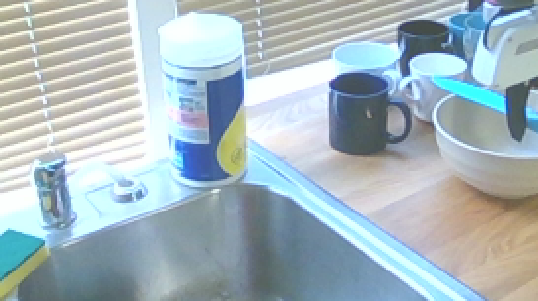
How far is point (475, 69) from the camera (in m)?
0.879
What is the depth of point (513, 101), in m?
0.923
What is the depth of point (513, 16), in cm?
85.7
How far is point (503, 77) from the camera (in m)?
0.870
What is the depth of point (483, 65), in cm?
86.7
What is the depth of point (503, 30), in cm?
84.6
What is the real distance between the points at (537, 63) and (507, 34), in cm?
7.4
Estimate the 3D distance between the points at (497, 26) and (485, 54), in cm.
3.3
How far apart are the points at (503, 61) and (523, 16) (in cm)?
5.6
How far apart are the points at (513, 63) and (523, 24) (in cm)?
4.6
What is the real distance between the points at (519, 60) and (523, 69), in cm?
1.7
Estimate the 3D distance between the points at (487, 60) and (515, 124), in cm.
12.5
